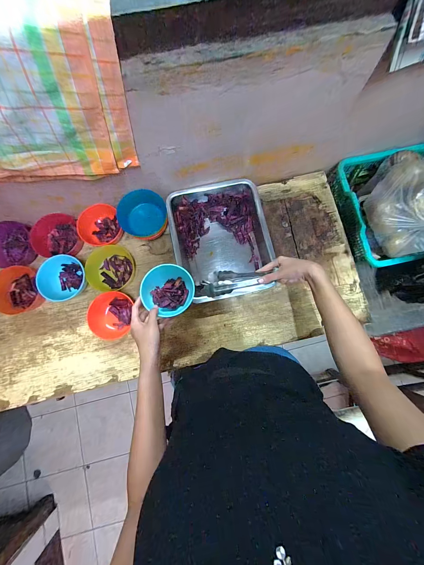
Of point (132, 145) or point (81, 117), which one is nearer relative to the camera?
point (81, 117)

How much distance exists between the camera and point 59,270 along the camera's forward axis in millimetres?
563

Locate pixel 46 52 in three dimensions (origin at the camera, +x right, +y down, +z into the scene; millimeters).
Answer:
(-196, -272, 266)

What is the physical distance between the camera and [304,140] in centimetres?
52.2

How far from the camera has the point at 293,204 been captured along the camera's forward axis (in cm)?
62.8

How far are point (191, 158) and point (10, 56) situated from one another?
0.295m

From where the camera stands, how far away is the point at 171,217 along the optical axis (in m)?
0.583

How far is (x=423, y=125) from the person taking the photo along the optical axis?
53.4cm

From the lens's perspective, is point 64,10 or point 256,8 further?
point 256,8

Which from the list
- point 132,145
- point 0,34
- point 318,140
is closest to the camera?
point 0,34

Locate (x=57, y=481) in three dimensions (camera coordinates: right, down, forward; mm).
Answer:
(-758, 975, 1101)

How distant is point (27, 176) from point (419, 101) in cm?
78.5

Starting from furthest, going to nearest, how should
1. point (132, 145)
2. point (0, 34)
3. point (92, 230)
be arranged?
point (92, 230)
point (132, 145)
point (0, 34)

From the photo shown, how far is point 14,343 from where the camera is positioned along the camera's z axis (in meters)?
0.551

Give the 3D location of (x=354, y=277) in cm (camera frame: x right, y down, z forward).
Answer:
(37.5, -1.4, 59.4)

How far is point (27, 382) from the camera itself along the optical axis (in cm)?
53.7

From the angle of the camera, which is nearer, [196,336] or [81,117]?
[81,117]

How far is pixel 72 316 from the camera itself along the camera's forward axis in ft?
1.865

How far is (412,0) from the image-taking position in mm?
298

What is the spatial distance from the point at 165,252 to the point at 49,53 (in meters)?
0.389

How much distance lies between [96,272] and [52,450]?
1.167 meters

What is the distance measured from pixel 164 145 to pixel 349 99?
0.365 m

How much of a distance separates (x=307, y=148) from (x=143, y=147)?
39.2 centimetres
